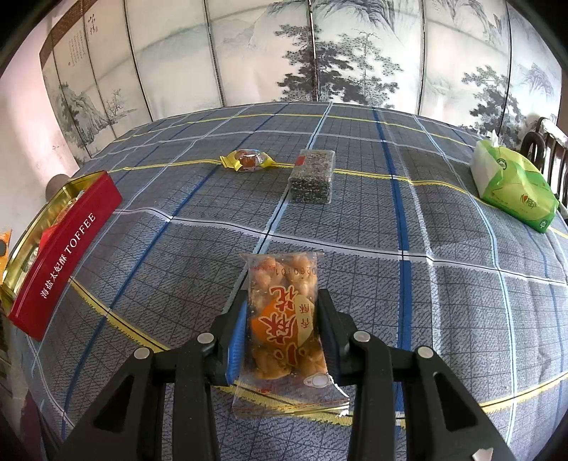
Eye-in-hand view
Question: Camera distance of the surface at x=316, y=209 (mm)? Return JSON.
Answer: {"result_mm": 185}

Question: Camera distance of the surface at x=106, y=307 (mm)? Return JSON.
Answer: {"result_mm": 132}

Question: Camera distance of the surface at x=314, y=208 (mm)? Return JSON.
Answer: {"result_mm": 186}

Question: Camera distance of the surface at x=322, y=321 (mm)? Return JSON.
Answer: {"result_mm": 97}

